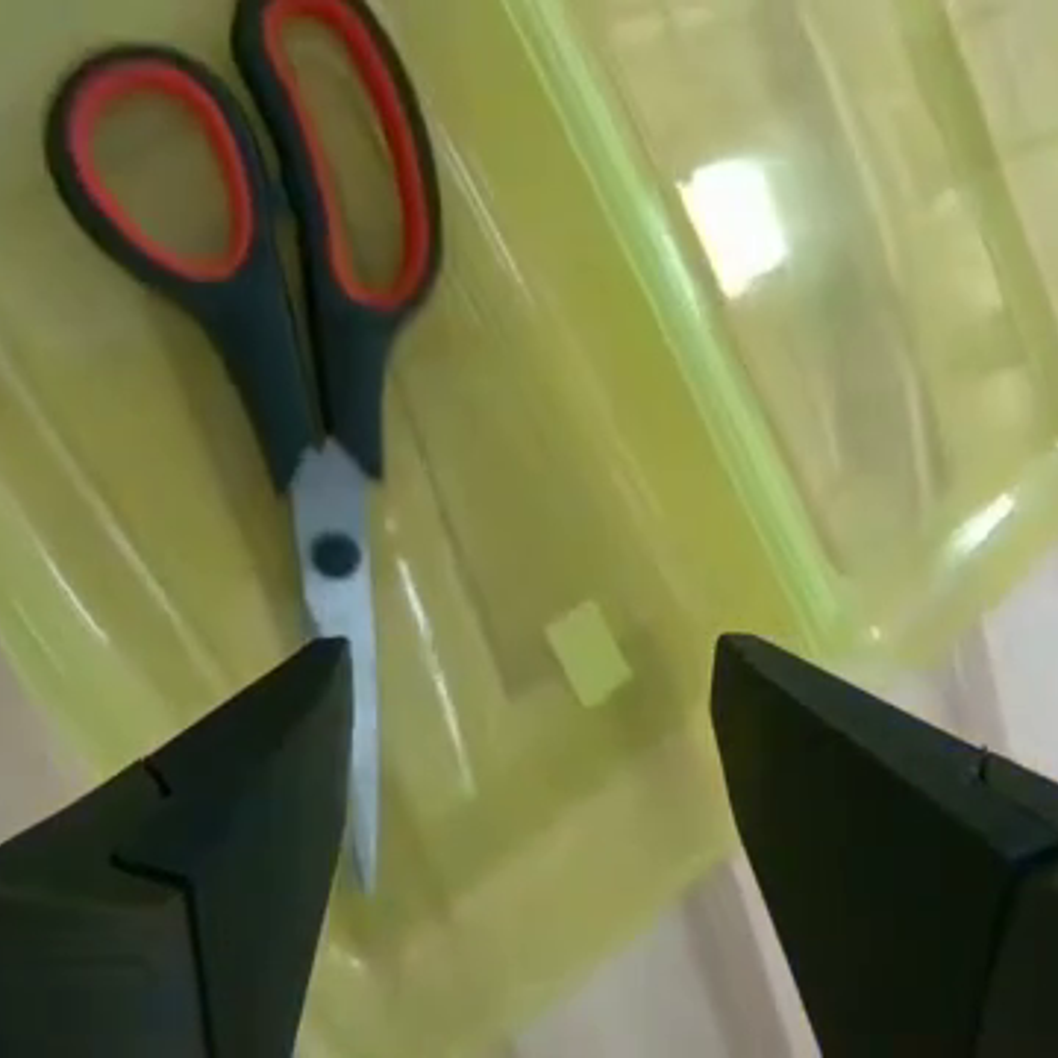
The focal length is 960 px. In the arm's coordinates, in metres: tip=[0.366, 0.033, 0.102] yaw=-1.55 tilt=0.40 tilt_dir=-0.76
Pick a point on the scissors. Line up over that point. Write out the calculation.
Scissors: pixel (351, 360)
Spot straight below the gripper: (377, 577)
Offset right in the image ≈ -0.006 m
Offset up in the image ≈ 0.047 m
Image right, in the arm's axes = (cos(yaw), sin(yaw)) = (cos(-1.55), sin(-1.55)) = (0.021, -1.000)
Image up, in the arm's axes = (-sin(yaw), cos(yaw)) = (1.000, 0.021)
Move = offset right · image right + offset up · image up = -0.006 · (0.021, -1.000) + 0.047 · (1.000, 0.021) = (0.047, 0.007) m
Target = tip + move = (0.366, 0.033) + (0.047, 0.007) = (0.413, 0.040) m
Length of the move = √(0.047² + 0.007²) = 0.048 m
Lined up before the move (within 0.02 m)? 0.048 ≥ 0.02, so no
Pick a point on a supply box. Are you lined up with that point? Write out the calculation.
Supply box: pixel (824, 383)
Spot straight below the gripper: (377, 577)
Offset right in the image ≈ 0.125 m
Offset up in the image ≈ 0.047 m
Image right, in the arm's axes = (cos(yaw), sin(yaw)) = (cos(-1.55), sin(-1.55)) = (0.021, -1.000)
Image up, in the arm's axes = (-sin(yaw), cos(yaw)) = (1.000, 0.021)
Move = offset right · image right + offset up · image up = 0.125 · (0.021, -1.000) + 0.047 · (1.000, 0.021) = (0.050, -0.124) m
Target = tip + move = (0.366, 0.033) + (0.050, -0.124) = (0.416, -0.091) m
Length of the move = √(0.050² + (-0.124)²) = 0.134 m
Lined up (within 0.02 m)? 0.134 ≥ 0.02, so no
